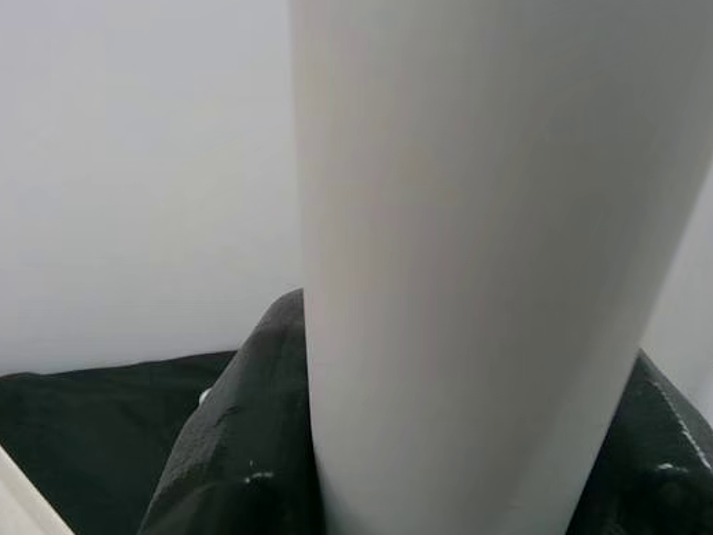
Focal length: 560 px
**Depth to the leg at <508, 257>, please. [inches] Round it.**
about 2 in

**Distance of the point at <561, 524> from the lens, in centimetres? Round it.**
about 6 cm

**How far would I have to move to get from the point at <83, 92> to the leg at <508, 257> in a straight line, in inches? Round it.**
about 21 in

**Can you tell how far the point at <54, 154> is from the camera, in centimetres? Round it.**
about 50 cm

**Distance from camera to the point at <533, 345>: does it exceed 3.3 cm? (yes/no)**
yes

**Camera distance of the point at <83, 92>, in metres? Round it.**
about 0.49 m

